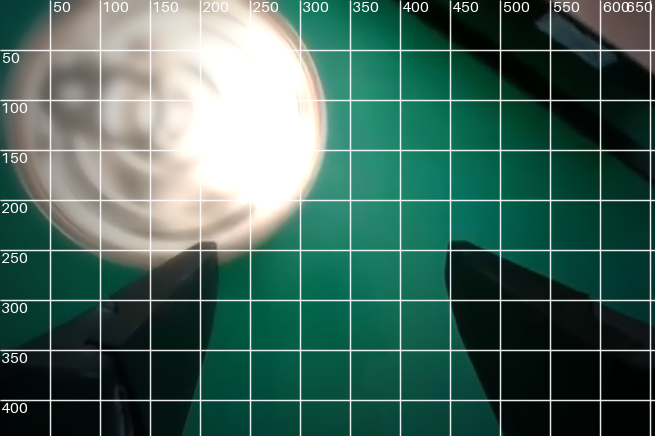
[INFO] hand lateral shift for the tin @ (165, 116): Left: 4.9 cm.
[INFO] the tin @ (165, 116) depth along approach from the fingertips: 3.7 cm.
